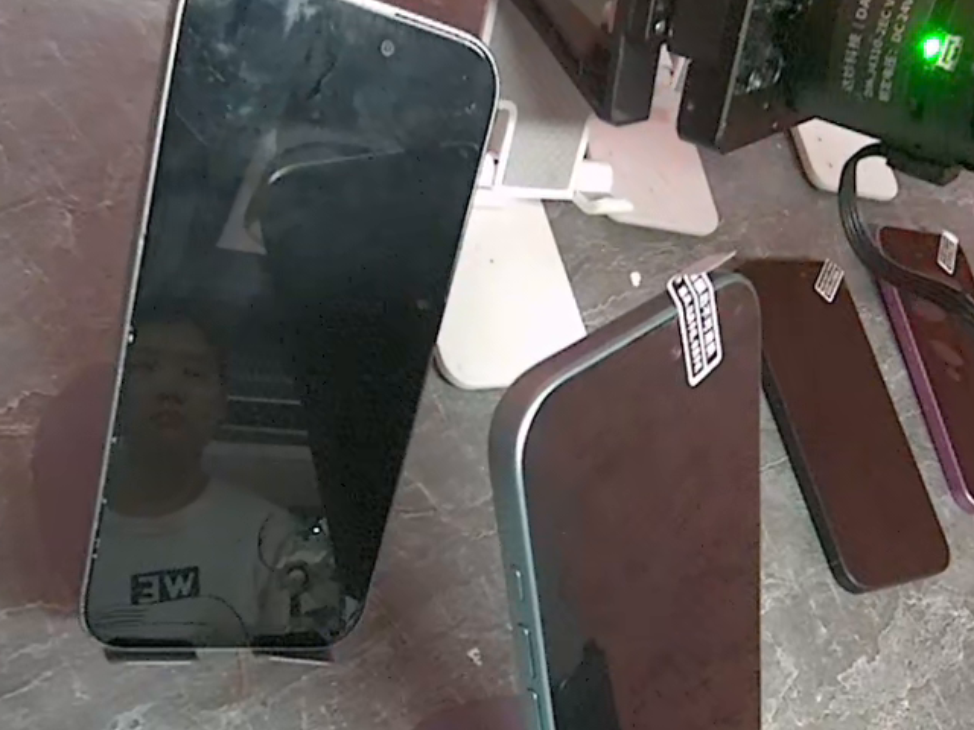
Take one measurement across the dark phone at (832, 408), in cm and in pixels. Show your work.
Physical span ≈ 14.7 cm
Edge pixels: (776, 259), (899, 584)
Span in the image = sqrt((899 - 776)^2 + (584 - 259)^2) = 347 px
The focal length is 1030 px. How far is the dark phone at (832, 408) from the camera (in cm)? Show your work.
Depth = focal length * physical span / span in the image = 1030 * 14.7 / 347 = 43.6 cm
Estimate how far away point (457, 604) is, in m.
0.333
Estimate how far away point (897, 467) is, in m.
0.462
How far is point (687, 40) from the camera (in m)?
0.252
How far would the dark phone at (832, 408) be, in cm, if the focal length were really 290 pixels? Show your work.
Depth = focal length * physical span / span in the image = 290 * 14.7 / 347 = 12.3 cm
